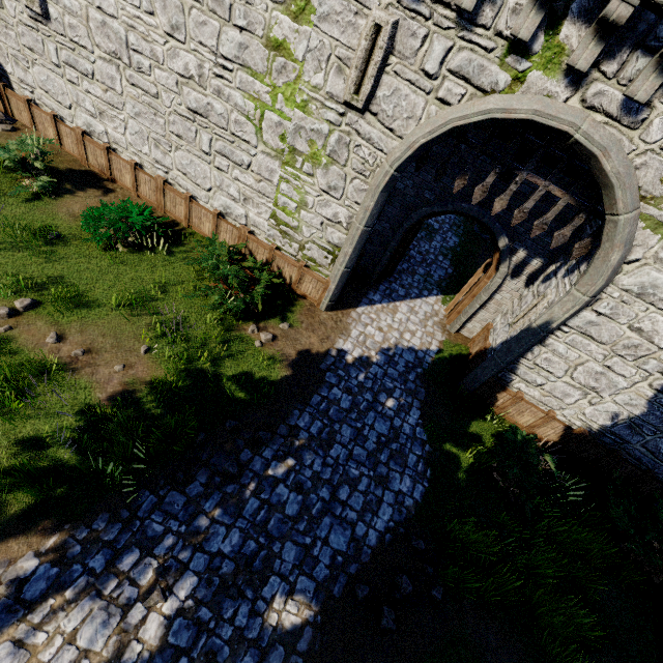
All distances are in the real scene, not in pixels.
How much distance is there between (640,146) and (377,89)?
15.2ft

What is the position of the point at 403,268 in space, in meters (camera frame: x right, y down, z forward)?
(2.91, -2.54, 13.41)

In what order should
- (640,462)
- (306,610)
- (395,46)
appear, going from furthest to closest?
1. (640,462)
2. (395,46)
3. (306,610)

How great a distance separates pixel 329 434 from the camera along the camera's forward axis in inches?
307

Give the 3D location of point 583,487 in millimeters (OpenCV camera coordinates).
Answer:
(7140, 4413, 9383)

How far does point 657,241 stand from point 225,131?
960 cm

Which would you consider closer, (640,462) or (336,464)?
(336,464)

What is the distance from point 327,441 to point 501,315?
705 centimetres

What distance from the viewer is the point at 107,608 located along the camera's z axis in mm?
4883

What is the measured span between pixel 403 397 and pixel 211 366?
16.9 ft

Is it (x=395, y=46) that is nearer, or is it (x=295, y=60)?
(x=395, y=46)

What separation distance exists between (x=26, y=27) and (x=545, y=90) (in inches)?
509

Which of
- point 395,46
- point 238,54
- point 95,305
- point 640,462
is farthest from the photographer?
point 640,462

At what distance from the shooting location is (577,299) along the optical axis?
7.07 metres

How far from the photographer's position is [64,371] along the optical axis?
6.73 meters

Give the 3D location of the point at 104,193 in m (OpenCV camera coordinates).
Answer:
(-7.11, -4.32, 10.36)

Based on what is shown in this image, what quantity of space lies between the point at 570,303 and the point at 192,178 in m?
10.3

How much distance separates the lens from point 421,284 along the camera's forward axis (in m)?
13.1

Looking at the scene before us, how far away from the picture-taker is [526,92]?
5.65 m

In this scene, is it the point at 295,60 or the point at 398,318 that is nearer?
the point at 295,60

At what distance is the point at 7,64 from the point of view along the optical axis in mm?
9945

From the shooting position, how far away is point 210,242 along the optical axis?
903 centimetres

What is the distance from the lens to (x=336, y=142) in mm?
7395
